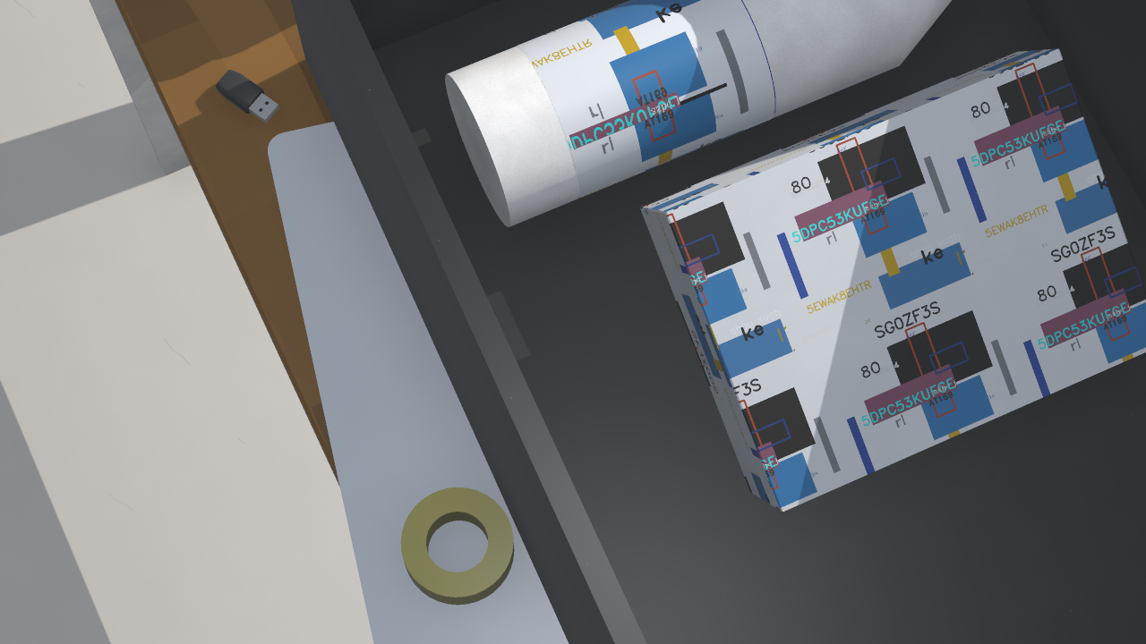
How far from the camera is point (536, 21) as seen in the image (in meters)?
1.273

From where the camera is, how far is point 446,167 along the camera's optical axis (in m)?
1.243

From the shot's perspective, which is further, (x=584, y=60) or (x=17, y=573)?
(x=17, y=573)

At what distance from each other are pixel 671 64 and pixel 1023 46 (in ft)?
0.744

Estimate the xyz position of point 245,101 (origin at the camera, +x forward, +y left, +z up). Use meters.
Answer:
(1.248, 0.182, 0.123)

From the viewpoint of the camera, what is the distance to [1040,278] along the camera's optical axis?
3.740ft

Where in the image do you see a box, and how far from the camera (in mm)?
[902,276], 1126 mm

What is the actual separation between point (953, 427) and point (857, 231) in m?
0.112

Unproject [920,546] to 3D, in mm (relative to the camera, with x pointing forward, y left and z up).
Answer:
(1175, -182, -117)

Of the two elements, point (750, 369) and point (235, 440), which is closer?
point (750, 369)

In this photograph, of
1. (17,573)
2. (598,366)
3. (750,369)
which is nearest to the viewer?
(750,369)

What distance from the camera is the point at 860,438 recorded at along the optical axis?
1.130m

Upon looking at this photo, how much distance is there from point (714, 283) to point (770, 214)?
0.045 meters

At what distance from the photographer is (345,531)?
1826 millimetres

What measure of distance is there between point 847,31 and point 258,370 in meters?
0.818

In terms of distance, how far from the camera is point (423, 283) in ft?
3.675

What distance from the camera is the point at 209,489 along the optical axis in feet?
6.026

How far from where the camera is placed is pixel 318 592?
180.9 cm
